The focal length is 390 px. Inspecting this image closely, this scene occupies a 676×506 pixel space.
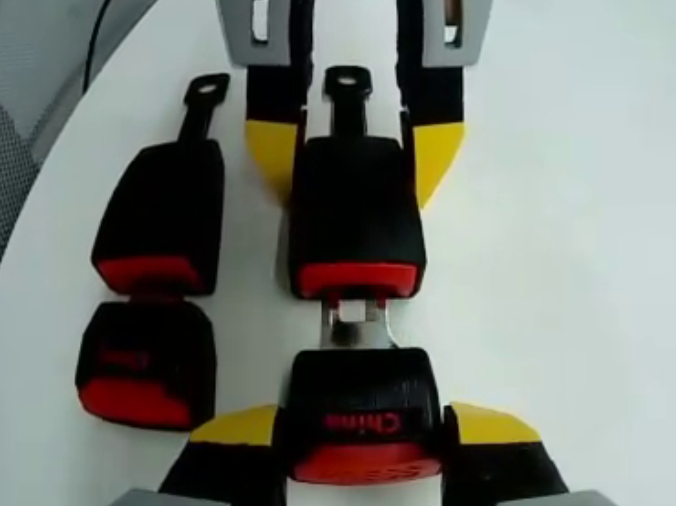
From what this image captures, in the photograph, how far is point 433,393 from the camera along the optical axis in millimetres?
118

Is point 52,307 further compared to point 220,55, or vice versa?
point 220,55

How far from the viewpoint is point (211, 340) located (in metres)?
0.14

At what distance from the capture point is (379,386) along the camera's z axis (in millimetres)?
118

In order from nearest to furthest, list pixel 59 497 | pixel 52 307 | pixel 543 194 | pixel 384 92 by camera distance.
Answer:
pixel 59 497 → pixel 52 307 → pixel 543 194 → pixel 384 92

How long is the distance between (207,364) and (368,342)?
0.197 ft

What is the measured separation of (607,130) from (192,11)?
37.8 centimetres

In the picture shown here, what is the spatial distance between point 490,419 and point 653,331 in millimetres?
136

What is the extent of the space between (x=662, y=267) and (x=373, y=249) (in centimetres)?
18.5

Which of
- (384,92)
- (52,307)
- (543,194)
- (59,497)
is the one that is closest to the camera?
(59,497)

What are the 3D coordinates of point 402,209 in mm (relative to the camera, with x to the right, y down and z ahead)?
(25, -17, 148)

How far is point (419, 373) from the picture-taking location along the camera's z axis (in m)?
0.12

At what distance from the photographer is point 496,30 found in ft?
0.92

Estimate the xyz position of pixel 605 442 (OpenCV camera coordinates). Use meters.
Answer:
(0.118, 0.085, 0.126)

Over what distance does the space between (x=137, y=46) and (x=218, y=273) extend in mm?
250

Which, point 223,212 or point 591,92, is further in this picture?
point 591,92

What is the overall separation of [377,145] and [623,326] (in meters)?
0.15

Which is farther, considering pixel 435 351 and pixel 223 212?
pixel 223 212

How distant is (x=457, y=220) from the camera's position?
0.603ft

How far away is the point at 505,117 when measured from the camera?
0.23m

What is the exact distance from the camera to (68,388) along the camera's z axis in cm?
13.5

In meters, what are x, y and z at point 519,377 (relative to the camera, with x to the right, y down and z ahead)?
(0.076, 0.053, 0.144)

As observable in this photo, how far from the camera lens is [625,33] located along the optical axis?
0.30m
